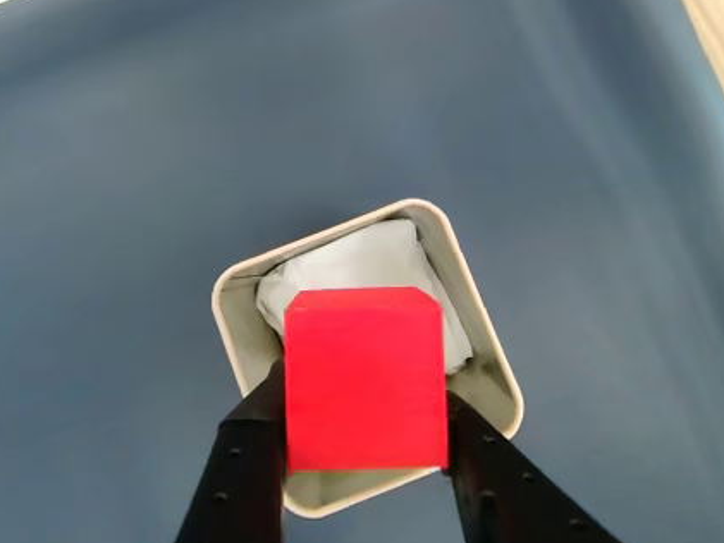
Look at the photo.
Depth of the spot at (176, 344) from the viewer?
[a] 105 millimetres
[b] 201 millimetres
[c] 28 millimetres
[d] 54 millimetres
Answer: [b]
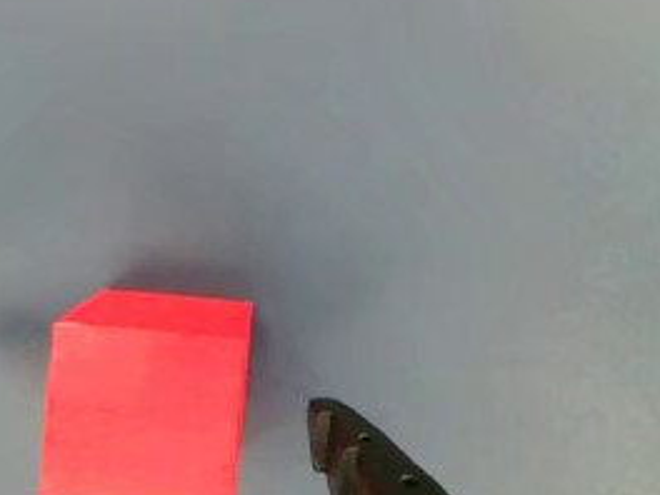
Depth of the spot at (603, 266) from the viewer?
[a] 79 millimetres
[b] 173 millimetres
[c] 380 millimetres
Answer: [b]
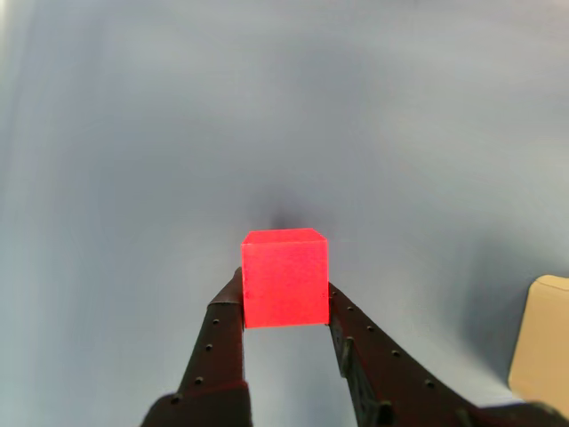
Depth of the spot at (251, 121) from the viewer?
[a] 99 millimetres
[b] 59 millimetres
[c] 166 millimetres
[d] 35 millimetres
Answer: [c]
